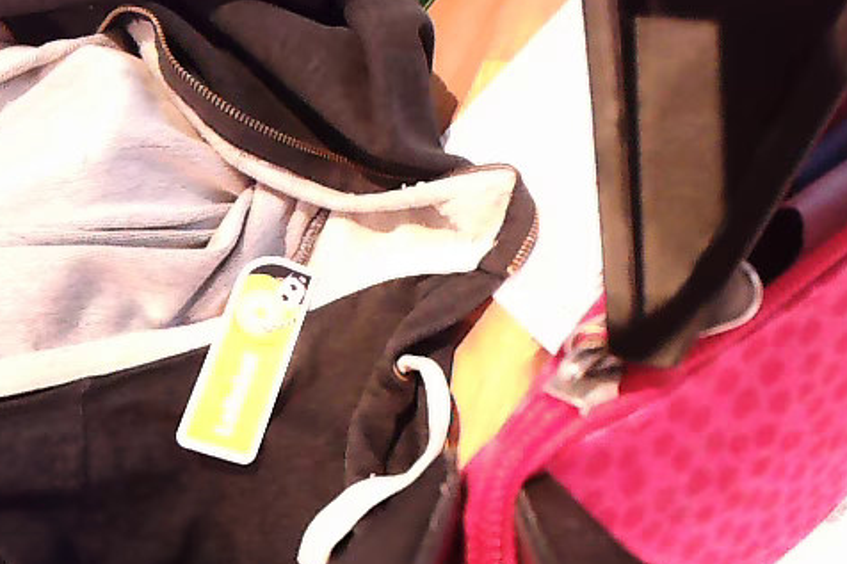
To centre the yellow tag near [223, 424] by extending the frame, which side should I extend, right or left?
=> left
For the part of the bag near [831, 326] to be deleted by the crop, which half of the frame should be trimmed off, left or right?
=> right
